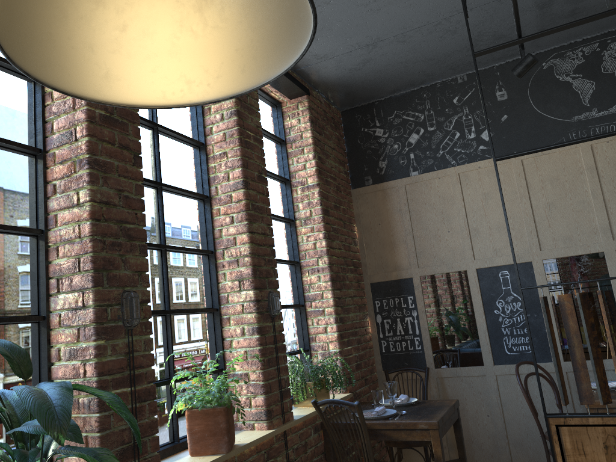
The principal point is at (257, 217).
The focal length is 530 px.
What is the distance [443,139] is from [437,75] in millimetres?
550

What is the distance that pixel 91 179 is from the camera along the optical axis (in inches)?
81.3

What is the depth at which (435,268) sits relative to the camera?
177 inches

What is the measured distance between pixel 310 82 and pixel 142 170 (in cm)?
214

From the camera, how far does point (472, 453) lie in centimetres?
418

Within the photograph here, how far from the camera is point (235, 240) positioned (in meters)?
3.14

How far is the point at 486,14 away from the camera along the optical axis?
12.1 feet

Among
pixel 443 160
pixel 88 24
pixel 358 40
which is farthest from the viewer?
pixel 443 160

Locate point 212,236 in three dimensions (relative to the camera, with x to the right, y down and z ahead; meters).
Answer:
(-0.27, 0.12, 3.20)

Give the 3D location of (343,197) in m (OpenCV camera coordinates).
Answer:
(0.77, -0.18, 4.72)

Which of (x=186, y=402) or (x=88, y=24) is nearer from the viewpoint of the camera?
(x=88, y=24)

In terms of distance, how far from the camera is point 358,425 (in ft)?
9.83

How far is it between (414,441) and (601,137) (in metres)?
2.43

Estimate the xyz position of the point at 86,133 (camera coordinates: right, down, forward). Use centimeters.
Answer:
(-68, -33, 210)

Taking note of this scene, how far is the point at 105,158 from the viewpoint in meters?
2.16

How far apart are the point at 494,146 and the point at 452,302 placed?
1.34m

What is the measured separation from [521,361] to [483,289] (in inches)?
23.8

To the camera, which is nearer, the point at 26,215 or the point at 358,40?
the point at 26,215

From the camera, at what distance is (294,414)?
3.30 metres

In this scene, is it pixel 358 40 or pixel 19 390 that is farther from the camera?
pixel 358 40

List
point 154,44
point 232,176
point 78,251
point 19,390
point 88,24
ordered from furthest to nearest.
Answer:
1. point 232,176
2. point 78,251
3. point 19,390
4. point 154,44
5. point 88,24

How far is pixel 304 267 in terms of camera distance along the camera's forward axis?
13.8 ft

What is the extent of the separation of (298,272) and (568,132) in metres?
2.38
